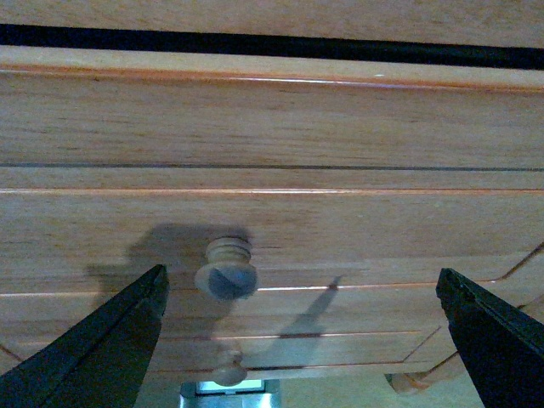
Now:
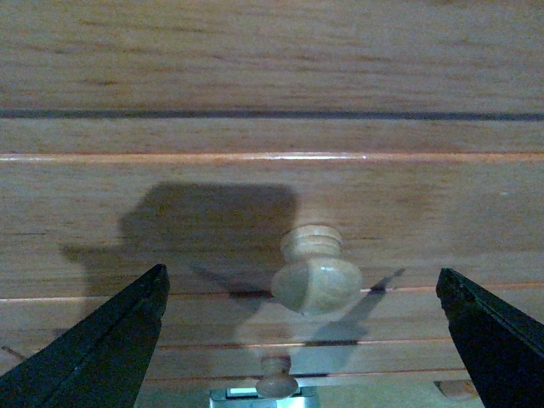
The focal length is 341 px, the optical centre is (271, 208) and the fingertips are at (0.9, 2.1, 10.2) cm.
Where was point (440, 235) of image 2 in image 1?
[325, 245]
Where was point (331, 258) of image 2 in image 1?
[235, 261]
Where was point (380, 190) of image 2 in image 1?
[269, 214]
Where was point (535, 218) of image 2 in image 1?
[391, 233]
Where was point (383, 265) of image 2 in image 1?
[291, 267]
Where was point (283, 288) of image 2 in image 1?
[203, 283]
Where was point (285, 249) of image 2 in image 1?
[208, 254]
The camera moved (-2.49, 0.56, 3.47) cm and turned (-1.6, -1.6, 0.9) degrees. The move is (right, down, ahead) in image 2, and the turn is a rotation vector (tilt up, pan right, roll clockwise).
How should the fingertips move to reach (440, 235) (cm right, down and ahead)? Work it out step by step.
In image 1: (325, 245)
Lens distortion: small
With the camera's turn undone = (325, 245) rotated by (1.6, 1.6, -0.9) degrees = (335, 235)
Disparity in x = 335 - 440 = -105 px
Pixels from centre = 335 - 271 = 64 px
Depth = (focal length * move right - pixels from centre * move ahead) / disparity = (341 * (-2.49) - 64 * 3.47) / (-105) = (-849.09 - 222.08) / (-105) = -1071.17 / (-105) = 10.2 cm
Right of the camera = (x - centre x) * depth / focal length = (440 - 271) * 10.2 / 341 = 5.1 cm
Down from the camera = (y - centre y) * depth / focal length = (235 - 208) * 10.2 / 341 = 0.8 cm
Offset = (right, down, depth) - fingertips = (5.1, 0.8, 10.2) - (0.9, 2.1, 10.2) = (4.2, -1.3, 0.0) cm
Between the fingers? maybe
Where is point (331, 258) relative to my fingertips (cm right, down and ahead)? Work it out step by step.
In image 1: (235, 261)
Lens distortion: small
With the camera's turn undone = (235, 261) rotated by (1.6, 1.6, -0.9) degrees = (245, 252)
Disparity in x = 245 - 331 = -86 px
Pixels from centre = 245 - 271 = -26 px
Depth = (focal length * move right - pixels from centre * move ahead) / disparity = (341 * (-2.49) - (-26) * 3.47) / (-86) = (-849.09 - (-90.22)) / (-86) = -758.87 / (-86) = 8.8 cm
Right of the camera = (x - centre x) * depth / focal length = (331 - 271) * 8.8 / 341 = 1.5 cm
Down from the camera = (y - centre y) * depth / focal length = (258 - 208) * 8.8 / 341 = 1.3 cm
Offset = (right, down, depth) - fingertips = (1.5, 1.3, 8.8) - (0.9, 2.1, 10.2) = (0.6, -0.8, -1.4) cm
Between the fingers? maybe
